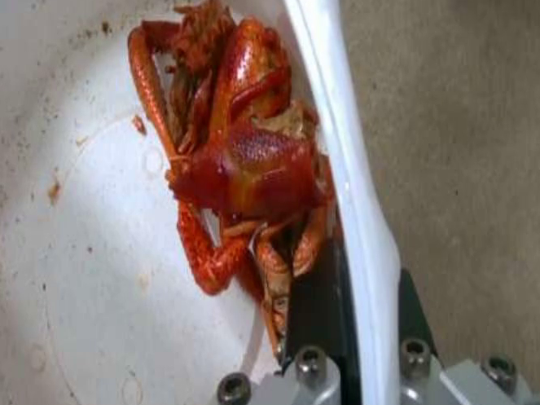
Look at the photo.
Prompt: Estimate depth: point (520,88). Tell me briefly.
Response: Point (520,88) lies at roughly 58.3 centimetres from the camera.

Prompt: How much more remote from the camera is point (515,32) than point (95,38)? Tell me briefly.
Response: Relative to point (95,38), point (515,32) is further back by 37.7 centimetres.

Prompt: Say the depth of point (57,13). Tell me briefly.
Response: Point (57,13) lies at roughly 20.2 centimetres from the camera.

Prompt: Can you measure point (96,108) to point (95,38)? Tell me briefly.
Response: In the real scene, point (96,108) and point (95,38) are separated by 2.5 centimetres, point to point.

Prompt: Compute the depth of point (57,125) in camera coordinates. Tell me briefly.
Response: In this image, the depth of point (57,125) is roughly 21.6 centimetres.

